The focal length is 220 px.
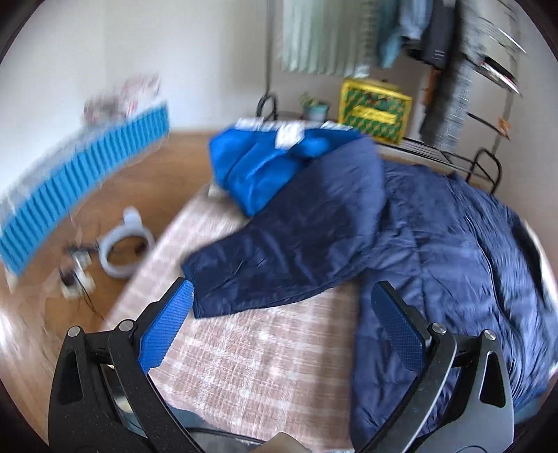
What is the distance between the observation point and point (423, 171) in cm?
55.9

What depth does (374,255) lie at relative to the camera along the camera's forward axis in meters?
0.325

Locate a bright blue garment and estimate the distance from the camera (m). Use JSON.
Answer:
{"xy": [257, 167], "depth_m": 0.403}

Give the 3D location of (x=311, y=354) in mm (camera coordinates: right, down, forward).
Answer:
(41, 173, 238)

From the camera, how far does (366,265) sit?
0.315 meters

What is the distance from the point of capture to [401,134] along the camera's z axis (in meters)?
0.909

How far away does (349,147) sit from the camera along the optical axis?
37.5cm

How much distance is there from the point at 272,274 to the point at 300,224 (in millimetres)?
97

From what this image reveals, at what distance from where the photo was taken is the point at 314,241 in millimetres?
347

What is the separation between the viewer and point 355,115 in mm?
930

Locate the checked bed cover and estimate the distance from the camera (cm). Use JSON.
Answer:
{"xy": [243, 348], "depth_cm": 24.8}

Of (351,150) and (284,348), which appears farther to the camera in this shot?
(351,150)

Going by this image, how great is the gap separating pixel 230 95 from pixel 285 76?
49.0 cm

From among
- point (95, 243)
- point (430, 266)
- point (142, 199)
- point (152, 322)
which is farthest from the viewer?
point (142, 199)

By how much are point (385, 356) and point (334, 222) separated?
0.220 metres

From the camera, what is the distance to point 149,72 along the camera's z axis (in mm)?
1338

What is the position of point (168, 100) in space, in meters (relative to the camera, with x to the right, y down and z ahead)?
(-1.002, -1.091, 1.539)

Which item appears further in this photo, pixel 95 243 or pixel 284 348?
pixel 95 243

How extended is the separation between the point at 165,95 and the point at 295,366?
212.0cm
